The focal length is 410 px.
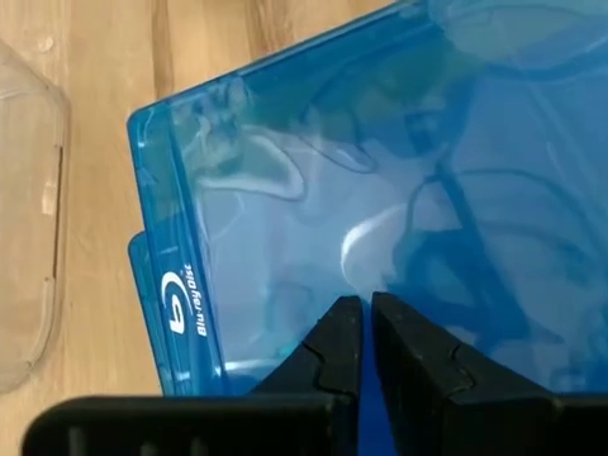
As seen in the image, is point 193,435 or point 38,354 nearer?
point 193,435

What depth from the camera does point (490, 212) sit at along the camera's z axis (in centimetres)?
11.9

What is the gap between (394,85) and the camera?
130 millimetres

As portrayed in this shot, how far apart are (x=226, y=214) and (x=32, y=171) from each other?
0.265 feet

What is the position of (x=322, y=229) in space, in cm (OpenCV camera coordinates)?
(0.6, 0.1, 12.9)

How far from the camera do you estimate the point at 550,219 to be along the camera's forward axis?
0.12 meters

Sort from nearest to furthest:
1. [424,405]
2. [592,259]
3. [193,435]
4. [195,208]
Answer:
[193,435] → [424,405] → [592,259] → [195,208]

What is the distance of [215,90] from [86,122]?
5.0cm

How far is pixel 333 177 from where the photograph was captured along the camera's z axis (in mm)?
131

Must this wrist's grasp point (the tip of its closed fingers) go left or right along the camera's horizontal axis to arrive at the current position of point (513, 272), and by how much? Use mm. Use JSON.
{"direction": "right", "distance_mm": 45}

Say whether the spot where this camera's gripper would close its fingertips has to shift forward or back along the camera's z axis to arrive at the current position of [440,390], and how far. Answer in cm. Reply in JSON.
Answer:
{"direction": "back", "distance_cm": 4.8}

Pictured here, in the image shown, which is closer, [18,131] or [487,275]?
[487,275]

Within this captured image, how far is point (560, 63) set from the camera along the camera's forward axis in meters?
0.12

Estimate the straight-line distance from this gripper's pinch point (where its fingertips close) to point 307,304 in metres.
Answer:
0.02

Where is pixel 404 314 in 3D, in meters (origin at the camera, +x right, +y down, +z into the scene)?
(0.022, 0.019, 0.088)

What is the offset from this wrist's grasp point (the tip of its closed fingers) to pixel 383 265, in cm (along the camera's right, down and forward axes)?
(0.8, -0.9, 1.5)

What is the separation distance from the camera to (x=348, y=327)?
0.08m

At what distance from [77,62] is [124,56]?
20 mm

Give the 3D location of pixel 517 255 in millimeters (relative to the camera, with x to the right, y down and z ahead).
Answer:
(63, 8, 116)

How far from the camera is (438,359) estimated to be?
68mm

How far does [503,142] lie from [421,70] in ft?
0.11

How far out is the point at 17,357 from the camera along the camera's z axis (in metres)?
0.14

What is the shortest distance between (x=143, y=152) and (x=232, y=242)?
44 millimetres

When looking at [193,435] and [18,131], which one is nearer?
[193,435]

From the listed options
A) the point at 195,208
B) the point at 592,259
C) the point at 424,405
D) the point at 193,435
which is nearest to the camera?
the point at 193,435

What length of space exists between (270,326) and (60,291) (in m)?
0.08

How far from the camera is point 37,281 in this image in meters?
0.15
